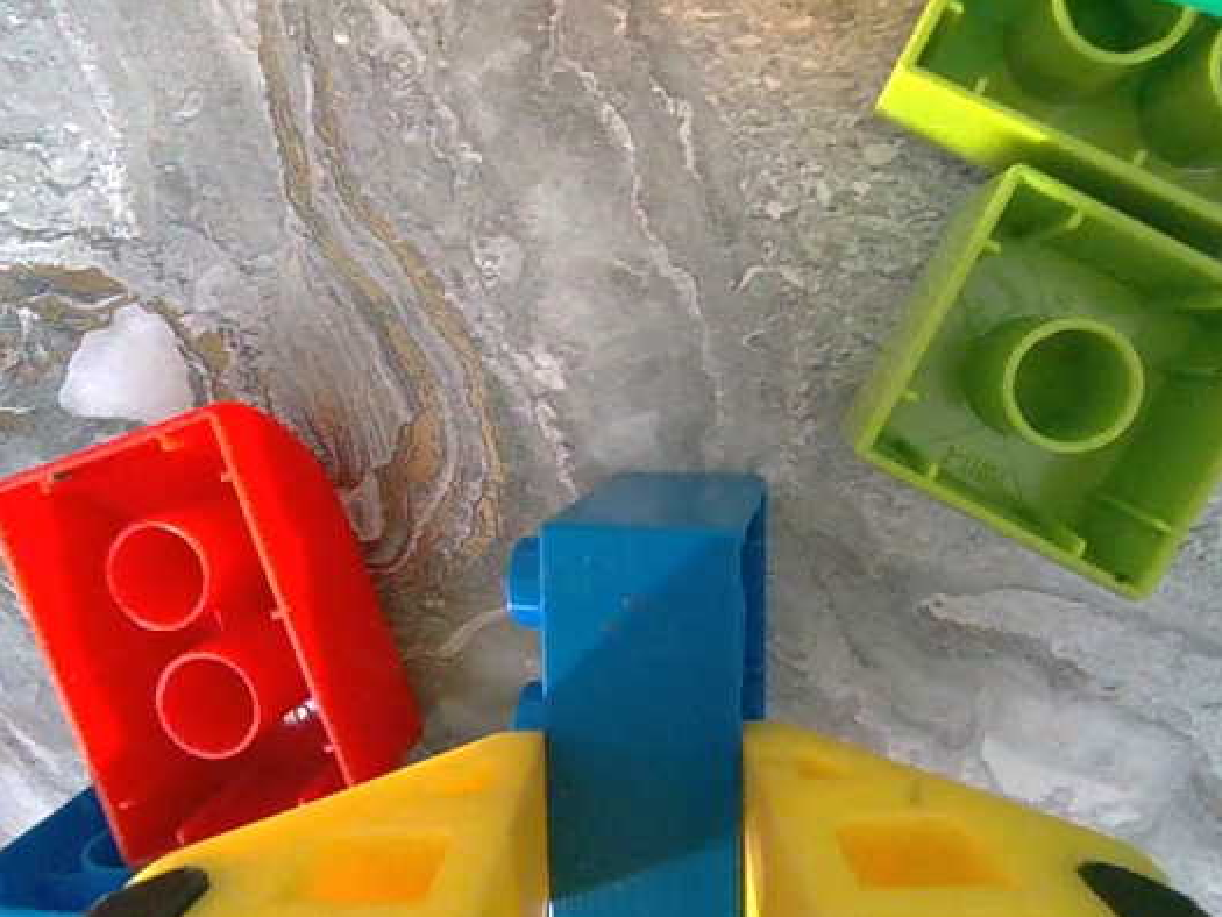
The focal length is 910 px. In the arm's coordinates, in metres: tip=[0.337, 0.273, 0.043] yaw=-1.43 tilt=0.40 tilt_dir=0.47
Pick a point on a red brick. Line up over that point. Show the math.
Red brick: pixel (192, 613)
Going straight down, the gripper lands at: (644, 771)
Gap right in the picture ≈ -0.052 m
Gap up in the picture ≈ 0.015 m
Picture right, in the arm's axes = (cos(yaw), sin(yaw)) = (cos(-1.43), sin(-1.43)) = (0.140, -0.990)
Picture up, in the arm's axes = (-sin(yaw), cos(yaw)) = (0.990, 0.140)
Move = gap right × picture right + gap up × picture up = -0.052 × (0.140, -0.990) + 0.015 × (0.990, 0.140) = (0.008, 0.054) m
Target = tip + move = (0.337, 0.273) + (0.008, 0.054) = (0.345, 0.327) m
Length of the move = √(0.008² + 0.054²) = 0.055 m
Lined up to begin with (within 0.02 m)? 0.055 ≥ 0.02, so no
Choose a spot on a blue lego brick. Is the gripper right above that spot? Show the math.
Blue lego brick: pixel (652, 638)
Going straight down, the gripper lands at: (644, 771)
Gap right in the picture ≈ 0.001 m
Gap up in the picture ≈ 0.017 m
Picture right, in the arm's axes = (cos(yaw), sin(yaw)) = (cos(-1.43), sin(-1.43)) = (0.140, -0.990)
Picture up, in the arm's axes = (-sin(yaw), cos(yaw)) = (0.990, 0.140)
Move = gap right × picture right + gap up × picture up = 0.001 × (0.140, -0.990) + 0.017 × (0.990, 0.140) = (0.017, 0.001) m
Target = tip + move = (0.337, 0.273) + (0.017, 0.001) = (0.354, 0.274) m
Length of the move = √(0.017² + 0.001²) = 0.017 m
Lined up (within 0.02 m)? 0.017 < 0.02, so yes
